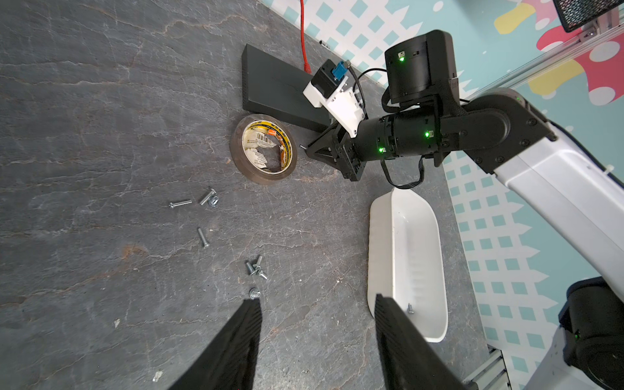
Robot: what's my move to the tape roll in my own frame, on all axes in centimetres?
Left 8.1 centimeters, then up 0.8 centimeters, then forward 27.1 centimeters.

Is the screw at <183, 202> less than 40 centimeters from the gripper's fingertips? (Y/N)
Y.

If I wanted my jaws lined up with the white storage box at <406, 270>, how far would I slide sideways in centimetres?
Right 19.4 centimeters.

How far should the end effector advance along its axis to be level with the white storage box in centimetres?
Roughly 27.5 centimeters.

